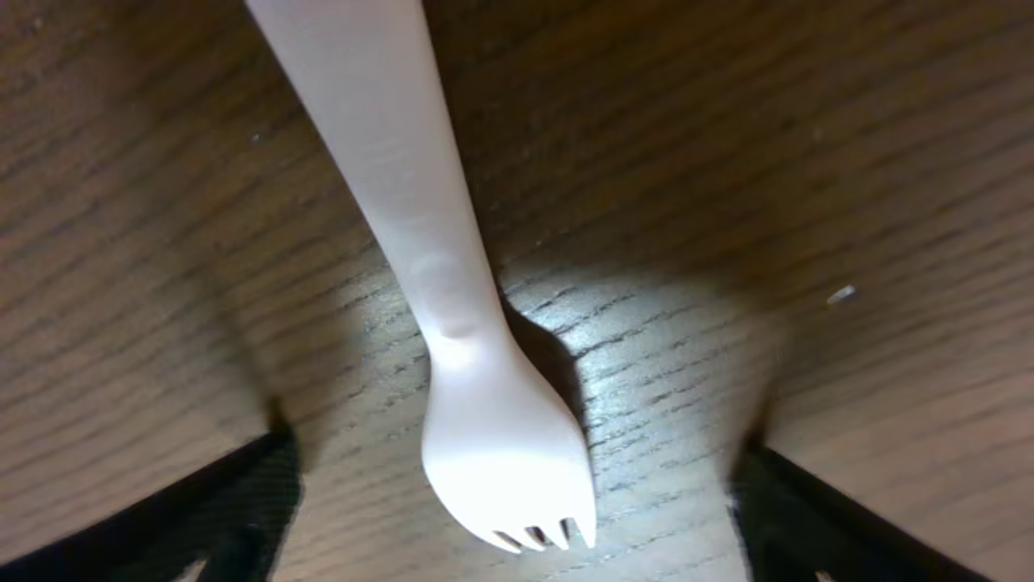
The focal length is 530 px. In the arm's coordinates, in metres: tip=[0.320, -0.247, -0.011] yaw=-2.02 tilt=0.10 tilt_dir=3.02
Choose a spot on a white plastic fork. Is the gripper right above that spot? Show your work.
White plastic fork: at (508, 469)
Spot straight below the gripper: (511, 481)
Offset right in the image ≈ 0.000 m
Offset up in the image ≈ 0.010 m
Image right, in the arm's axes = (cos(yaw), sin(yaw)) = (cos(-2.02), sin(-2.02)) = (-0.434, -0.901)
Image up, in the arm's axes = (-sin(yaw), cos(yaw)) = (0.901, -0.434)
Move = offset right × image right + offset up × image up = 0.000 × (-0.434, -0.901) + 0.010 × (0.901, -0.434) = (0.009, -0.004) m
New position = tip + move = (0.320, -0.247) + (0.009, -0.004) = (0.329, -0.251) m
Distance to move = √(0.009² + (-0.004)²) = 0.010 m
Lined up (within 0.02 m)? 0.010 < 0.02, so yes
